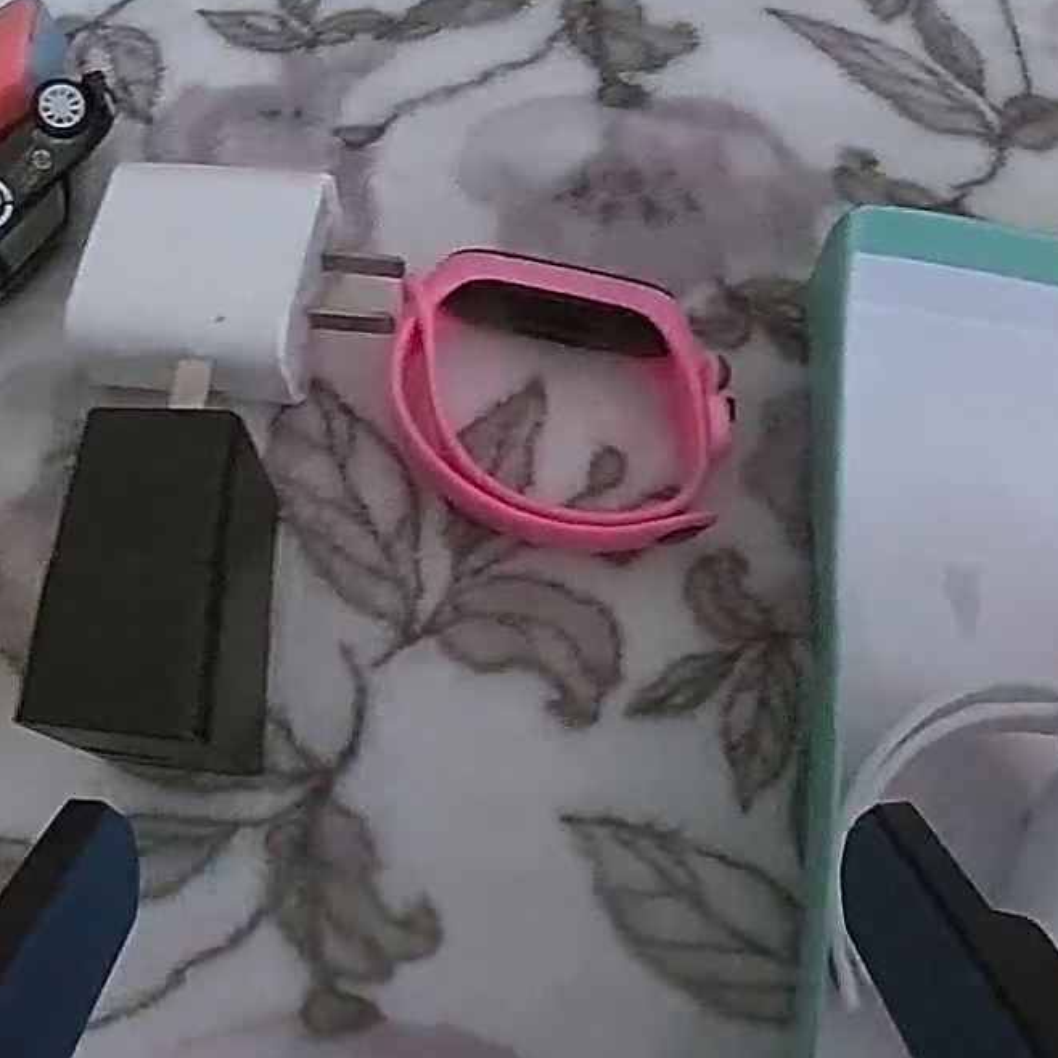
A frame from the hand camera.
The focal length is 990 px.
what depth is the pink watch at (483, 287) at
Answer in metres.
0.171
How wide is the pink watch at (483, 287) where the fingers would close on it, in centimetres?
5.9
